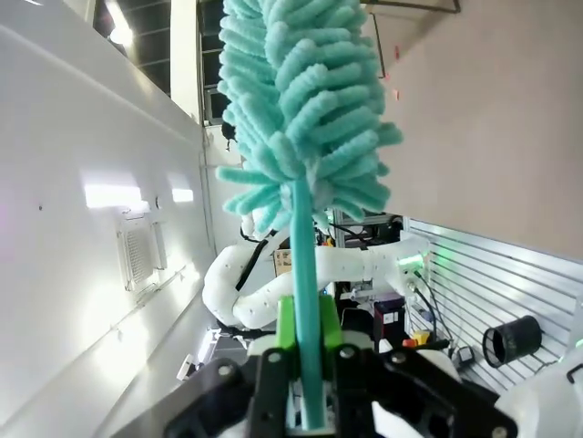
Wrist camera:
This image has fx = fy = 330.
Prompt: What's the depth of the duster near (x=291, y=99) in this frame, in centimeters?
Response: approximately 11.9 cm

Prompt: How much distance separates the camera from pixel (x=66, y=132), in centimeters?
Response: approximately 191.4 cm

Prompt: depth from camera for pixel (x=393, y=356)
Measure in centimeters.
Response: approximately 9.9 cm

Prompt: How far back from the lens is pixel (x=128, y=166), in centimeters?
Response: approximately 297.4 cm

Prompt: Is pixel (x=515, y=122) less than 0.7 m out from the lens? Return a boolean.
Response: true

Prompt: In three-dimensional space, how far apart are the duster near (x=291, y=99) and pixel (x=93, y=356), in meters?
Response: approximately 2.493 m

